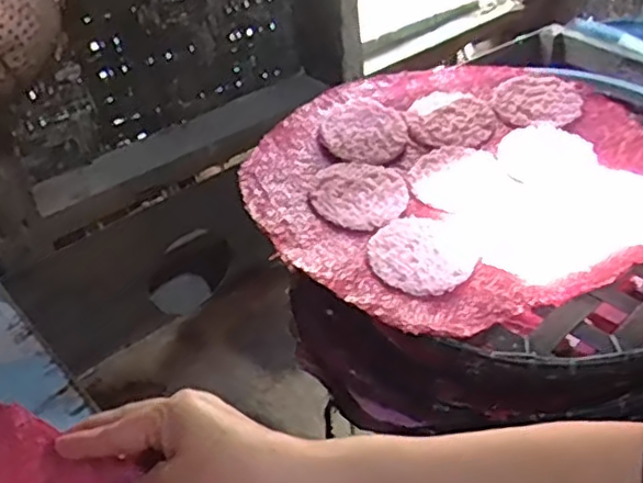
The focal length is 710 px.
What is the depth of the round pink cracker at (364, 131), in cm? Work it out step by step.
Edge pixels: (318, 132), (408, 132)
Actual size ~ 8.0 cm
Apparent size = 408 - 318 = 90 px
Depth = focal length * actual size / apparent size = 710 * 8.0 / 90 = 63.1 cm
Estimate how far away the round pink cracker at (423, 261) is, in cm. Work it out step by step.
Edge pixels: (366, 256), (480, 256)
Actual size ~ 8.3 cm
Apparent size = 480 - 366 = 114 px
Depth = focal length * actual size / apparent size = 710 * 8.3 / 114 = 51.7 cm
